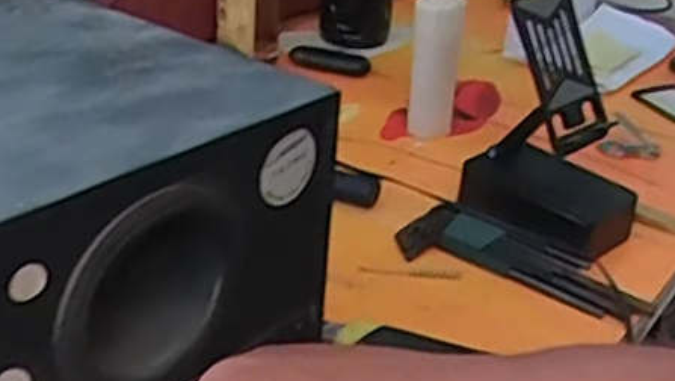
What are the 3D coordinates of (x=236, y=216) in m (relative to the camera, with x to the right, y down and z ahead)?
(-0.032, 0.008, 0.290)

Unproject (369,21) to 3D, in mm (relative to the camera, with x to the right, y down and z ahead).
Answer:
(35, -187, 1001)

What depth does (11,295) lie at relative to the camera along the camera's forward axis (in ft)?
0.762

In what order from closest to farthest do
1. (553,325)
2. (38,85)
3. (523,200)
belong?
(38,85)
(553,325)
(523,200)

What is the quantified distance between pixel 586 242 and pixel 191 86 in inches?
15.48

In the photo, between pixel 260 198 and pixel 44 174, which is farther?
pixel 260 198

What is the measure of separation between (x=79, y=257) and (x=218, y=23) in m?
0.693

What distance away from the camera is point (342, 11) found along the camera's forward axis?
997 mm

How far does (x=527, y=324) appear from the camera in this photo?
0.583 m

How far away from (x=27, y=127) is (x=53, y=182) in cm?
3.7

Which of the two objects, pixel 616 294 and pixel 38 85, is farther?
pixel 616 294

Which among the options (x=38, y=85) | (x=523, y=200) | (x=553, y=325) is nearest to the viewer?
(x=38, y=85)

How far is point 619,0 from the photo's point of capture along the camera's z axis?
1.274 metres

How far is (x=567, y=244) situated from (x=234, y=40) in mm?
425

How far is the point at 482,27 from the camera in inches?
41.36

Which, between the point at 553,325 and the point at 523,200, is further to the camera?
the point at 523,200

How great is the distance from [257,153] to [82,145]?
0.056 m

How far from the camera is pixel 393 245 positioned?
0.649 m

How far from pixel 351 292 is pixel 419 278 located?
48mm

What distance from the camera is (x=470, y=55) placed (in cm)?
104.4

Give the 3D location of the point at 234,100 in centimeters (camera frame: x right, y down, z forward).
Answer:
(-3.3, -2.9, 29.6)

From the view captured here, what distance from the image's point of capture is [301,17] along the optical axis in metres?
1.021

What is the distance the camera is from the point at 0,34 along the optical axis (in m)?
0.334
